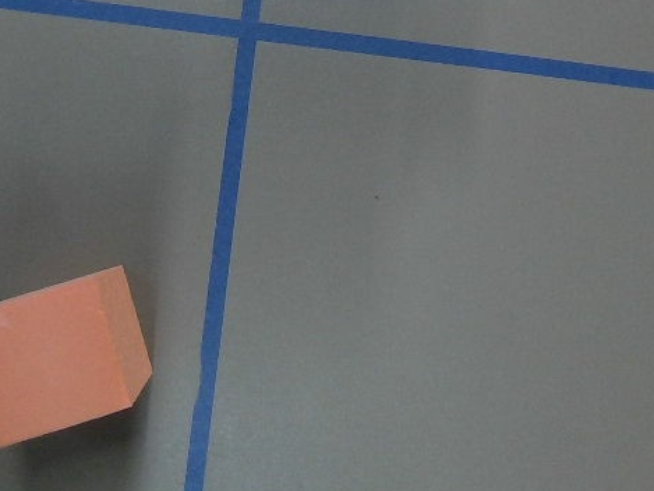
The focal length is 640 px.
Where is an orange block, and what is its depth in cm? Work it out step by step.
Pixel: (50, 354)
Endpoints: (38, 291), (79, 423)
Apparent size = sqrt((79 - 38)^2 + (423 - 291)^2) = 138 px
Actual size ≈ 5.9 cm
Distance from the camera = focal length * actual size / apparent size = 640 * 5.9 / 138 = 27.4 cm
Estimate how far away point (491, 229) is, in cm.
35.7
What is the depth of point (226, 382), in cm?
34.7
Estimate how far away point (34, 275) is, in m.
0.343
